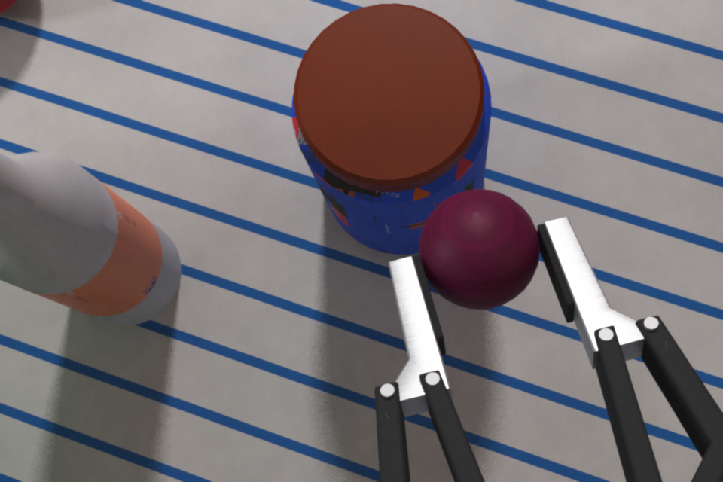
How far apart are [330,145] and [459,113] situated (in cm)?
5.5

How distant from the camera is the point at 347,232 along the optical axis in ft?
1.904

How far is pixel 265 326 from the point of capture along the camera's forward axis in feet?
1.916

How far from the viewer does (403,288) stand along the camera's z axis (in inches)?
14.48

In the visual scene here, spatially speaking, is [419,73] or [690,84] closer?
[419,73]

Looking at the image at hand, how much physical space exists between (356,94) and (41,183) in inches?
5.29

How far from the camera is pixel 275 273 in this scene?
0.590 m

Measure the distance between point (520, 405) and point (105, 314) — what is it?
22.1 centimetres

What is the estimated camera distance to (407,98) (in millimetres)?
451

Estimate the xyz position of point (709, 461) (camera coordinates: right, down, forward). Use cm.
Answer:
(10.3, 6.5, 31.6)

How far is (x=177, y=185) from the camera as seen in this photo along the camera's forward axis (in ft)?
1.983

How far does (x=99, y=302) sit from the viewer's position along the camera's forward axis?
1.689 feet

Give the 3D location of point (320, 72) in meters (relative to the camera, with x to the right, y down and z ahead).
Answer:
(-0.018, -0.072, 0.457)

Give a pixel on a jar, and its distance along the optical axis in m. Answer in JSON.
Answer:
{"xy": [392, 120], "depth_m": 0.450}

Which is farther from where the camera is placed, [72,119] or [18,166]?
[72,119]

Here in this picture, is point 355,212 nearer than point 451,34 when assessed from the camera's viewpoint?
No

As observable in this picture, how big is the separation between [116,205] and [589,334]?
0.237 metres

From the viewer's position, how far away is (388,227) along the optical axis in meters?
0.512
